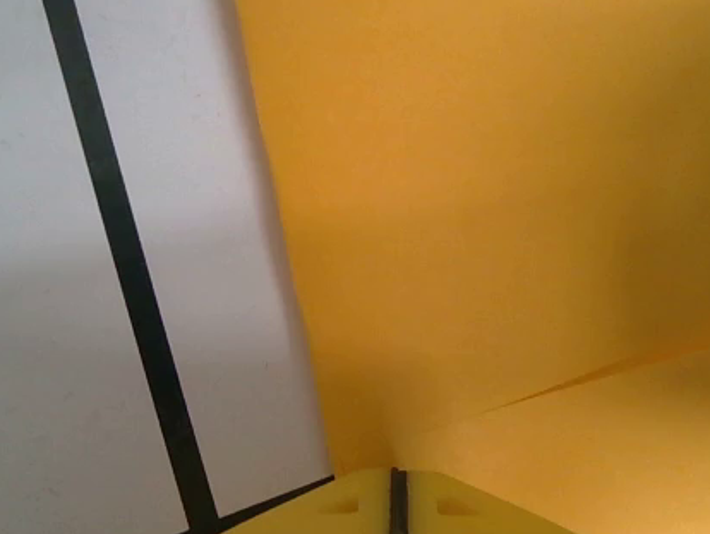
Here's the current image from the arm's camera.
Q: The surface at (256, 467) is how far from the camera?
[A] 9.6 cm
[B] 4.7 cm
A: [A]
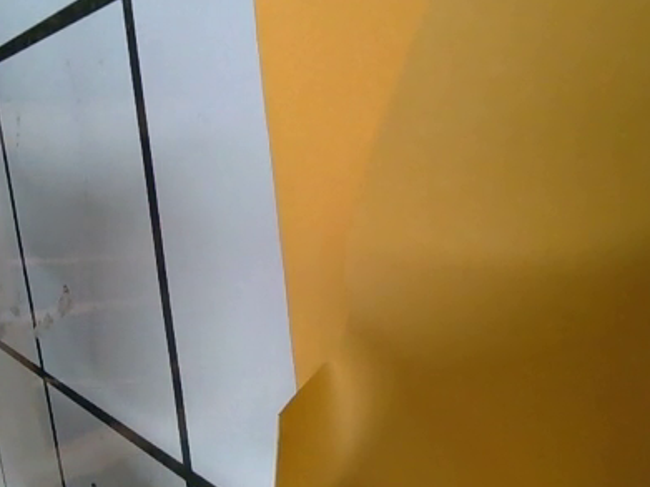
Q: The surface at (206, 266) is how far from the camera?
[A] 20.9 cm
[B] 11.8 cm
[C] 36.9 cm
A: [B]
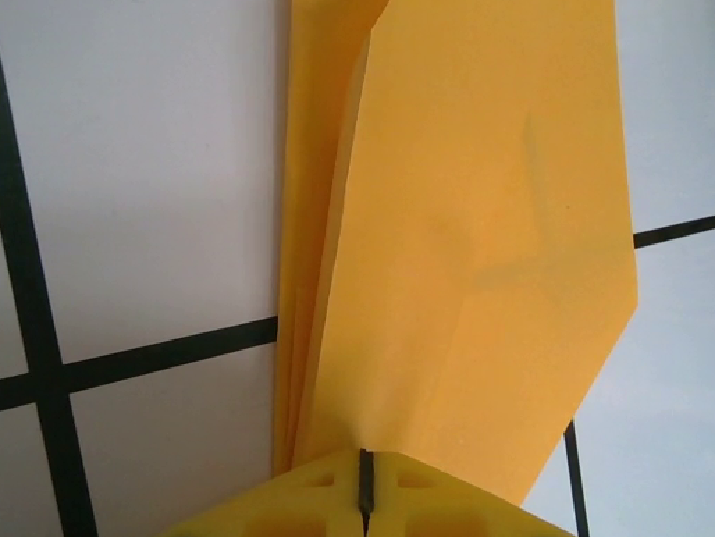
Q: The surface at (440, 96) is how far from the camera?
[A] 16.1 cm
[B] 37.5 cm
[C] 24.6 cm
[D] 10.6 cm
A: [D]
